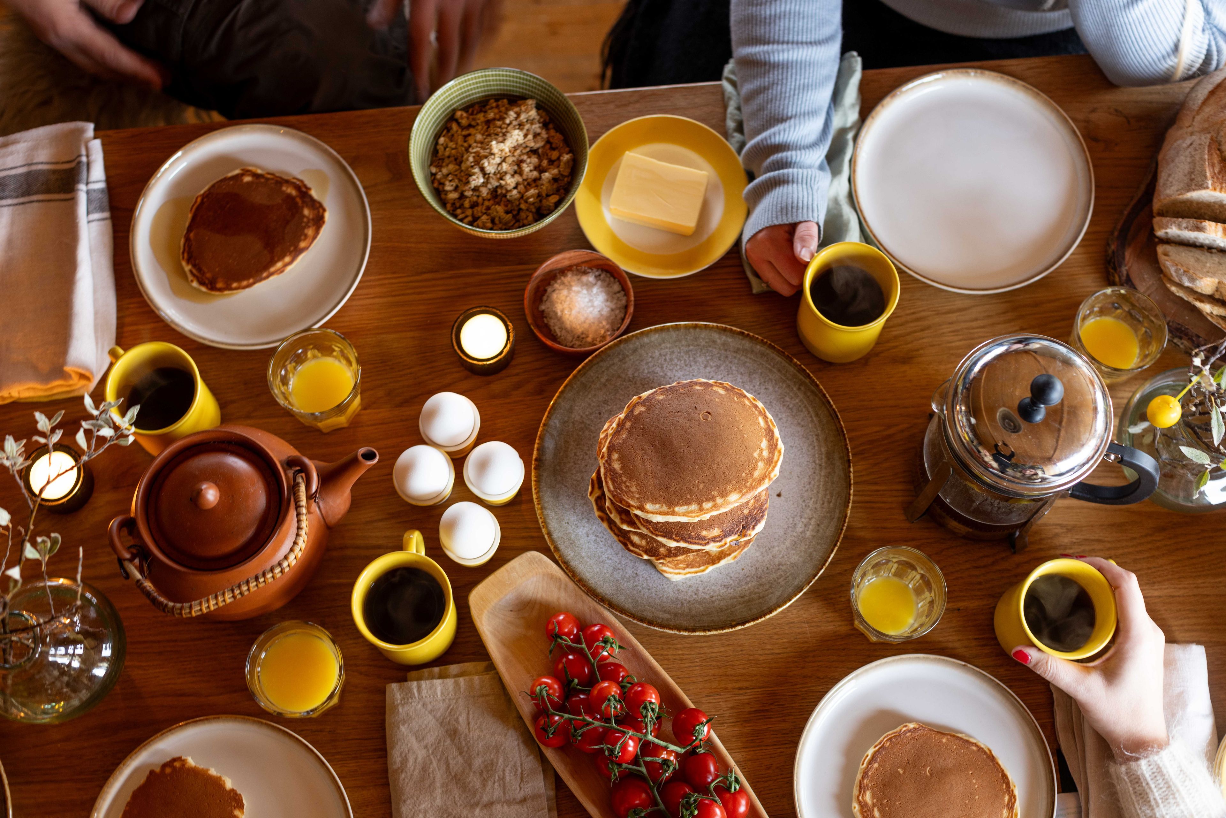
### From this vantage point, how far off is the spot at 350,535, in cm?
78.7 centimetres

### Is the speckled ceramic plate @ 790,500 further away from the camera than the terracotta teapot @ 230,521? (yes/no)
yes

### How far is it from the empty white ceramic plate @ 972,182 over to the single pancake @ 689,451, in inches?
15.8 inches

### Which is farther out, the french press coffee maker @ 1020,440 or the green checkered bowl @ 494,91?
the green checkered bowl

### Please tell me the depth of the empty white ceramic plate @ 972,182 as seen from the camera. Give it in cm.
86.3 centimetres

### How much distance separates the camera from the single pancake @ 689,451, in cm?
71.9 centimetres

